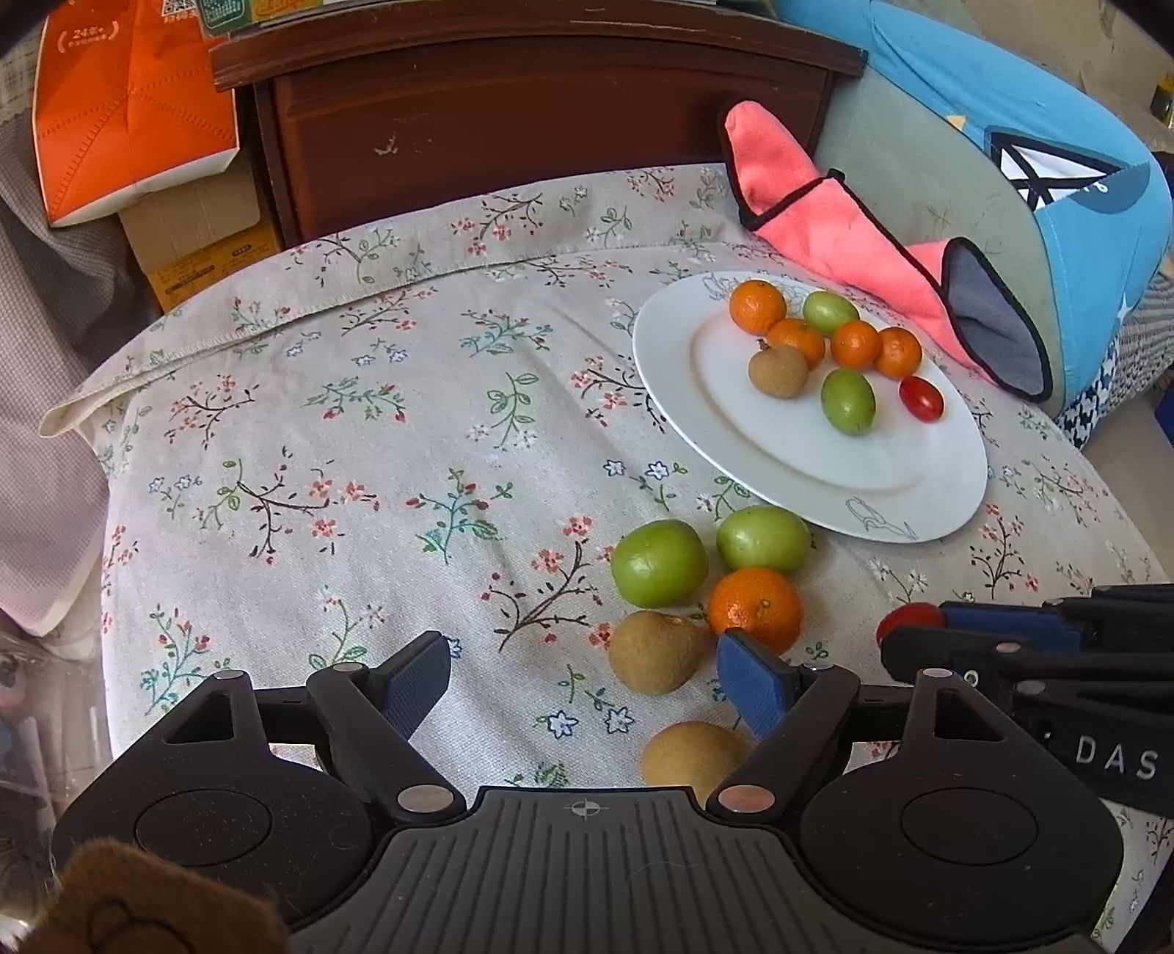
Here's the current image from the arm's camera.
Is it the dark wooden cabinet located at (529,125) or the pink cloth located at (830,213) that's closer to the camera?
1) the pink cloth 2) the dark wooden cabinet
2
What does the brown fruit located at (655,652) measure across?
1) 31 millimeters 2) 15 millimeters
1
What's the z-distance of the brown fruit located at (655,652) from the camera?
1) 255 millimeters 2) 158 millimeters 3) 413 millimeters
2
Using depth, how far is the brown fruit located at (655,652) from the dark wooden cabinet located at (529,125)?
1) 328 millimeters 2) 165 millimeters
1
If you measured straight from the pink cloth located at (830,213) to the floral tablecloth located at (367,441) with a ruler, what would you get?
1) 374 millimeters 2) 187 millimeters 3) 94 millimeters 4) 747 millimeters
1
